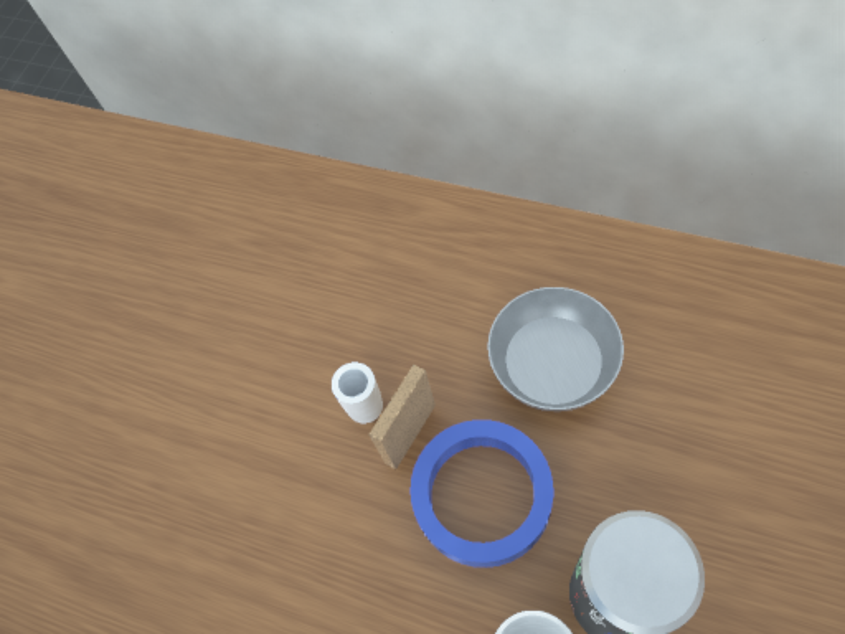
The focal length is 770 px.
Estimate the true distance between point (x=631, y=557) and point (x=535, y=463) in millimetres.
135
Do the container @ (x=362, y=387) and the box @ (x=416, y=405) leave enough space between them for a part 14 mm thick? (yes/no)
yes
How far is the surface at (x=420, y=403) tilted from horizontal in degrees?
90
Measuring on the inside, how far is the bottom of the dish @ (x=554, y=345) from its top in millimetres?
26
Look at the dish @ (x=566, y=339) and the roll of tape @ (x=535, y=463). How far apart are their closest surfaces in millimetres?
19
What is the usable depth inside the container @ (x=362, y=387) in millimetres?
46
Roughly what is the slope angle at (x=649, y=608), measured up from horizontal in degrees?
0
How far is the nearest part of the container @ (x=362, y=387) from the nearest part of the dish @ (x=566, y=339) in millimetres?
87
